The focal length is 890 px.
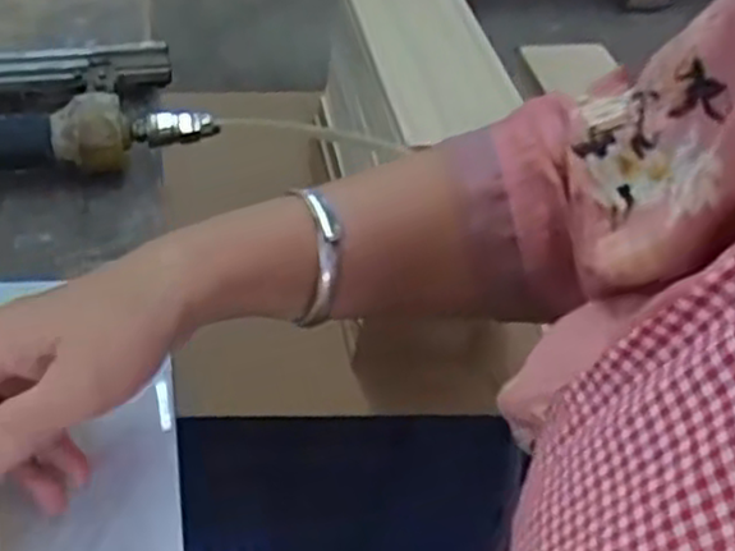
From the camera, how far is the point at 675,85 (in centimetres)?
34.6

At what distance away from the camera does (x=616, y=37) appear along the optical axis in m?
2.156

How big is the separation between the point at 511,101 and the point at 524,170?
553 millimetres

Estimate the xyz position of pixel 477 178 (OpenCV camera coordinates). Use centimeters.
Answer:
(4.2, -4.1, 39.6)

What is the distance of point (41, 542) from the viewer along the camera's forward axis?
374 mm

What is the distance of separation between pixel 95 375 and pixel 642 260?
0.659 feet

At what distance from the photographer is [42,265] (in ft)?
1.644

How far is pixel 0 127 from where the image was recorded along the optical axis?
1.723 ft

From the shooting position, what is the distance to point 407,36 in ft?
2.894

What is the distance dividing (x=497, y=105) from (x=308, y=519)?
47.3 cm

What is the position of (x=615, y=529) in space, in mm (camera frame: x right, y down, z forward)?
(50, 55, 216)

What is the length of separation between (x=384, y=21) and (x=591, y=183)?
0.543 meters

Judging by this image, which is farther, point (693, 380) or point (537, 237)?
point (537, 237)

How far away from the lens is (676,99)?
0.344 m

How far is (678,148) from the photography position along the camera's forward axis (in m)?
0.342

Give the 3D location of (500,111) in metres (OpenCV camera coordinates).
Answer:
(0.120, -0.163, 0.935)

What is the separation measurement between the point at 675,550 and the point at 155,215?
412mm

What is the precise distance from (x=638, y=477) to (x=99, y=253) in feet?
1.229

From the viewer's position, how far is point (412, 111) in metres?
0.914
